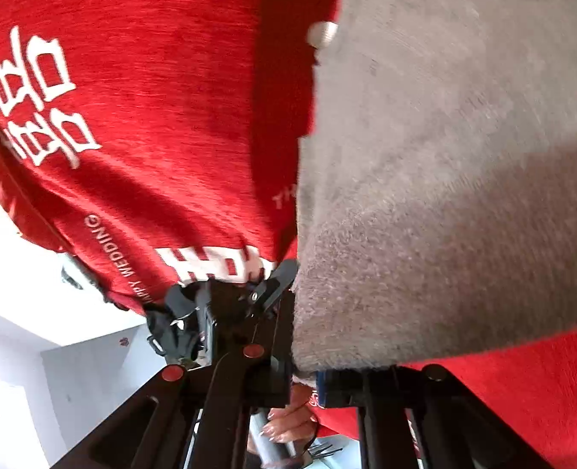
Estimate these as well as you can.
what is distance of the point at (x=247, y=321) to the camera
Report lengths in inches.
=> 8.1 inches.
Depth order question: does the point at (x=94, y=275) come after the point at (x=259, y=54) going away from the camera?
=> Yes.
is the point at (x=281, y=154) more distant from the lens than the point at (x=204, y=128)
=> Yes.
Of the point at (x=126, y=184) and the point at (x=285, y=19), which sits deeper in the scene?
=> The point at (x=126, y=184).
Find the real distance, not the image one, between the point at (x=247, y=321) and the point at (x=285, y=19). Report lengths in inches.
=> 11.5 inches.
If you measured straight from the point at (x=204, y=128) to the point at (x=126, y=184) with a ruler, what would you get in inches?
=> 7.6 inches.
